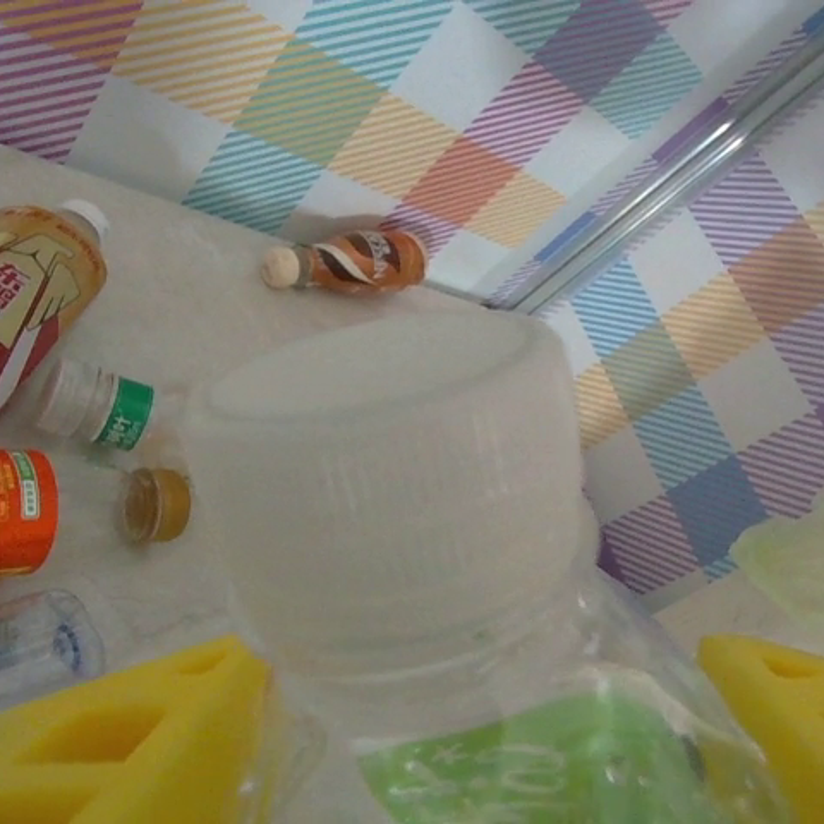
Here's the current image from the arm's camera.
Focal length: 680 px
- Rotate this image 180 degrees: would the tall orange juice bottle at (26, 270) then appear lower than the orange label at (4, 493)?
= yes
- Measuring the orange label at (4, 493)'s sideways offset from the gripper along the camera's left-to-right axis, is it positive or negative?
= negative
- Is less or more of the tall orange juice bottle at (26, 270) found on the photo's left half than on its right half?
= more
